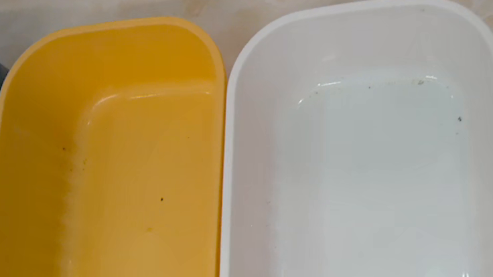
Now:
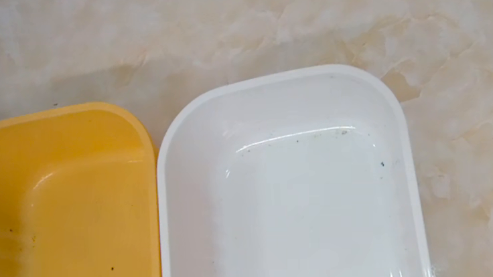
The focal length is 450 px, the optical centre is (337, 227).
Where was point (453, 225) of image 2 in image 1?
out of view
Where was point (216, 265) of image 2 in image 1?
[271, 206]
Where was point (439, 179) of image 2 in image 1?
out of view
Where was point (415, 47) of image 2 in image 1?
out of view
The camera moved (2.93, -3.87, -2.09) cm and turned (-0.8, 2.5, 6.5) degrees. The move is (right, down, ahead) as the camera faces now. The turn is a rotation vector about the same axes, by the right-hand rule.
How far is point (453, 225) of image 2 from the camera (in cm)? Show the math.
Match in image 1: out of view, so can't triangulate
Depth ≈ 32.4 cm
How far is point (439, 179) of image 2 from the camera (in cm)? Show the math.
Match in image 1: out of view, so can't triangulate
Depth ≈ 33.1 cm
